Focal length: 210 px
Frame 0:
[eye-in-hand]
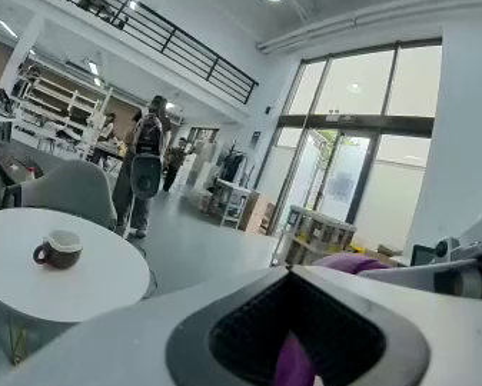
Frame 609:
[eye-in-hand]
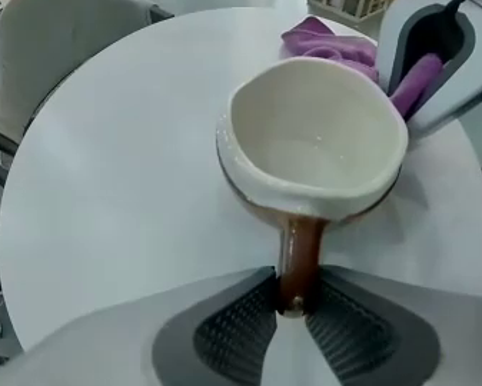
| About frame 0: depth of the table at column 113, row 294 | 1.6 feet |
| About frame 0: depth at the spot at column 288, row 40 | 14.3 feet |
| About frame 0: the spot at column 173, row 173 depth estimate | 17.3 feet |
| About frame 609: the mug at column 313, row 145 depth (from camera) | 0.4 feet |
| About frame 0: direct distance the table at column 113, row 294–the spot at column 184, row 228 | 9.5 feet |
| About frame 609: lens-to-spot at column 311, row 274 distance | 0.3 feet |
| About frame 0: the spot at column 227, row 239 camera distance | 11.4 feet |
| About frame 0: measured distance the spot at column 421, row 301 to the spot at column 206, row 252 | 9.3 feet |
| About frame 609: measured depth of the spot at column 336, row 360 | 0.3 feet |
